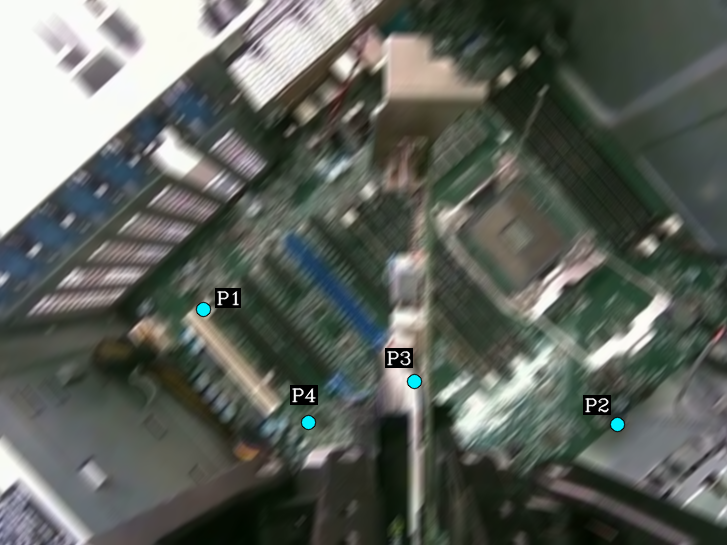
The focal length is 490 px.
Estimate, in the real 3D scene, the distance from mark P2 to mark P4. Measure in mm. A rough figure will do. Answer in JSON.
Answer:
{"answer_mm": 205}
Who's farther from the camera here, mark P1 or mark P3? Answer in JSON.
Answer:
{"answer": "mark P1"}
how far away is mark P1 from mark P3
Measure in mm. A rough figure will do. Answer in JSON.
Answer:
{"answer_mm": 225}
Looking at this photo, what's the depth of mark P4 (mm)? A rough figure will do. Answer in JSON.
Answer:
{"answer_mm": 329}
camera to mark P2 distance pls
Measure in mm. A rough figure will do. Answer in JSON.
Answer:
{"answer_mm": 313}
